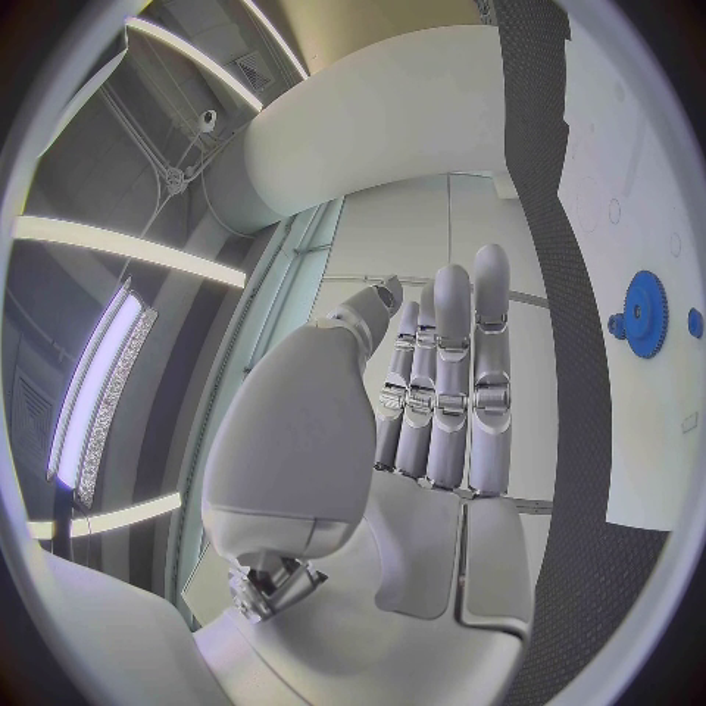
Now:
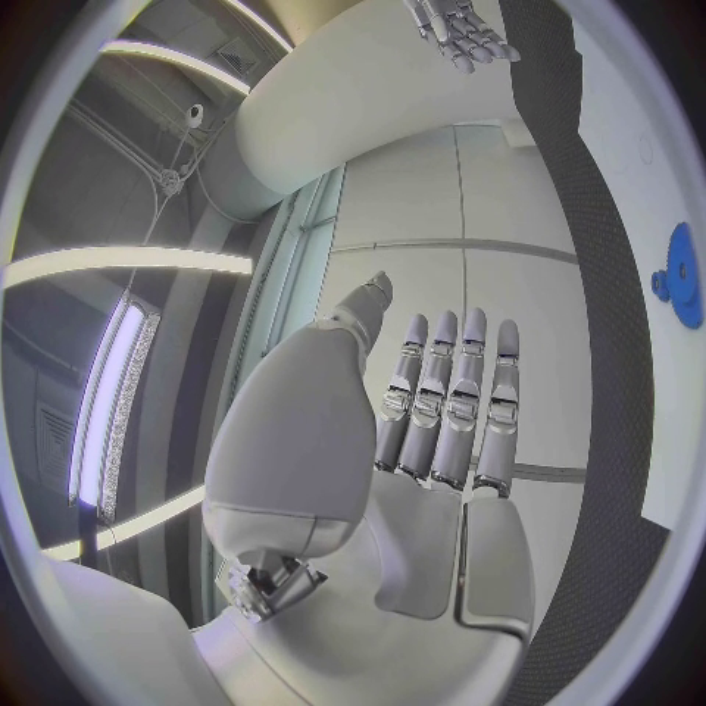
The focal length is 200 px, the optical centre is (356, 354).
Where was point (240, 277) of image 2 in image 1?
[231, 288]
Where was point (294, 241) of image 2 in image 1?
[288, 262]
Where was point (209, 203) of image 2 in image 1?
[209, 211]
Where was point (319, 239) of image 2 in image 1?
[312, 263]
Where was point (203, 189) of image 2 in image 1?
[205, 195]
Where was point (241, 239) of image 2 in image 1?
[236, 251]
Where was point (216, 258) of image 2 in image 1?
[210, 265]
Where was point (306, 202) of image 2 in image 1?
[302, 227]
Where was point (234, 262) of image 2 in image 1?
[227, 273]
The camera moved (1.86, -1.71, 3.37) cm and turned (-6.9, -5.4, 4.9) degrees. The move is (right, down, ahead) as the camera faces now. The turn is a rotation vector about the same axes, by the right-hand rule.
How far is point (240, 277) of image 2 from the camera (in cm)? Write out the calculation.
Same point in image 1: (231, 288)
Lens distortion: too large to triangulate
Depth: about 174.3 cm
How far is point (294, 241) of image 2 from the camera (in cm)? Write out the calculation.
Same point in image 1: (288, 262)
Lens distortion: too large to triangulate
Depth: about 189.3 cm
